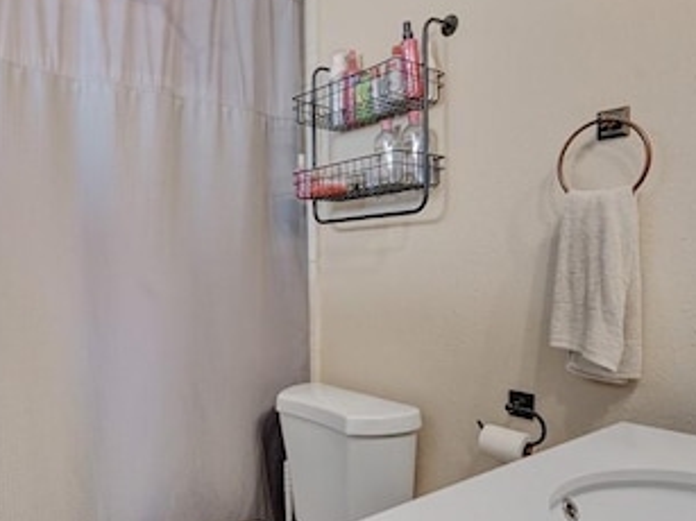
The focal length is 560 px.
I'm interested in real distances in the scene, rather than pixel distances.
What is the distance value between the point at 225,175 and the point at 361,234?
444 mm

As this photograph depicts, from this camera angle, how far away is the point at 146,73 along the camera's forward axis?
149 cm

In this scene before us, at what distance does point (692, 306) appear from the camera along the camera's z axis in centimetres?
112

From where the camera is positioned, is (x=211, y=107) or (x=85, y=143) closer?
(x=85, y=143)

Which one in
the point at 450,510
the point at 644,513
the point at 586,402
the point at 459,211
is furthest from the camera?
the point at 459,211

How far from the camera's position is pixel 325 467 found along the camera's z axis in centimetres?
144

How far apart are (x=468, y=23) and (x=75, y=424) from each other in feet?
4.57

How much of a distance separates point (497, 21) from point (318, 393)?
106 cm

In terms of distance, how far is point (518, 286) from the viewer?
1.35m

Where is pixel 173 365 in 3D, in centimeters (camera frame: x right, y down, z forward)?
(-49, 29, 151)

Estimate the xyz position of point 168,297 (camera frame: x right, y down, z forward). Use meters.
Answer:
(-0.51, 0.10, 1.51)

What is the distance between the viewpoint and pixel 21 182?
126 cm

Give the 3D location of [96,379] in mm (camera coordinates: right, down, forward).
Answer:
(-649, 304, 1360)

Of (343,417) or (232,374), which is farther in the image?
(232,374)

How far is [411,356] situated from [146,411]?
2.40 feet

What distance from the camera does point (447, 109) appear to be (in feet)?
4.91

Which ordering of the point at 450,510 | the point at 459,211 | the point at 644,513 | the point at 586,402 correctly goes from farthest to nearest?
the point at 459,211
the point at 586,402
the point at 644,513
the point at 450,510

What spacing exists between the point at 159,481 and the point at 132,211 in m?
0.73

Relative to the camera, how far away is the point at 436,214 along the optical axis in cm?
152

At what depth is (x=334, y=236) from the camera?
1.79 metres

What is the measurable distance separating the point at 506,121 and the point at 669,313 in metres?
0.54

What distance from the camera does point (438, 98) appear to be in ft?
4.97

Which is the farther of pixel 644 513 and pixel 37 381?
pixel 37 381
